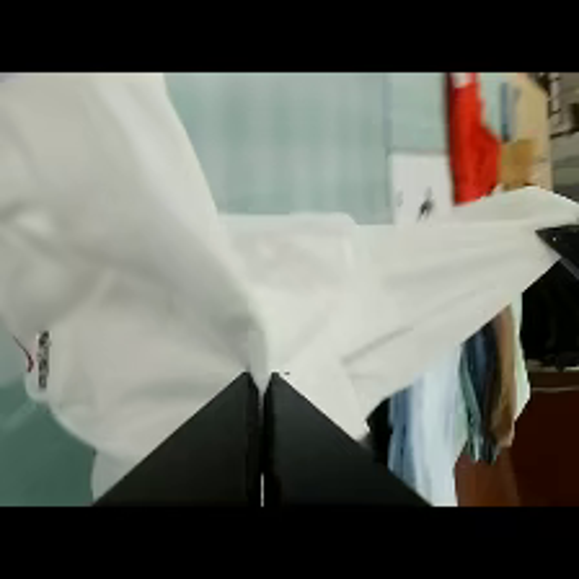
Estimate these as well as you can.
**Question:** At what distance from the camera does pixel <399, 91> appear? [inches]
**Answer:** Close to 27.4in.

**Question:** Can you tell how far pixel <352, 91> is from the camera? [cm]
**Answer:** Maybe 62.0cm.

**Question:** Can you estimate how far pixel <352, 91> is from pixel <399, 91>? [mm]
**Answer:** Roughly 101mm in a straight line.

